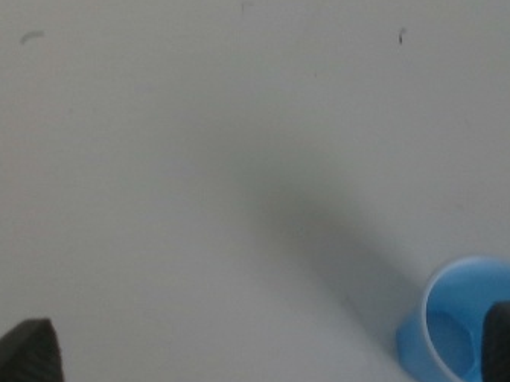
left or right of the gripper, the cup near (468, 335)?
right
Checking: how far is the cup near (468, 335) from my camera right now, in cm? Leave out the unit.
39.5
